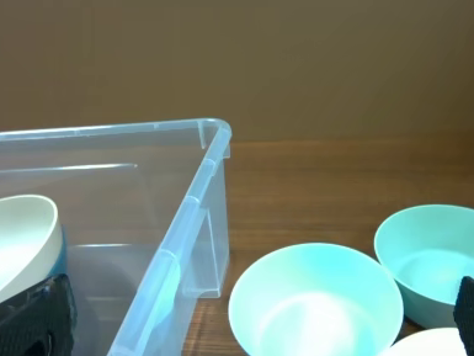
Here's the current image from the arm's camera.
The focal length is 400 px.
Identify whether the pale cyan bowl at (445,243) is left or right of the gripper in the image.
right

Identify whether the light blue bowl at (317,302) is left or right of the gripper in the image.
right

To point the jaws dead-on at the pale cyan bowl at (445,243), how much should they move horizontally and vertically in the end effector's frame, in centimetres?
right by 15.4, down by 15.9

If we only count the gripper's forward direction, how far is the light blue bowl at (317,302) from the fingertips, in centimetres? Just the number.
17.3

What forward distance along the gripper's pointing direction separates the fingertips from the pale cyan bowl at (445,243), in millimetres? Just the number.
226

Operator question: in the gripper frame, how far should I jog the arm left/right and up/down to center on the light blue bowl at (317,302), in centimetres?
right by 3.3, down by 17.9

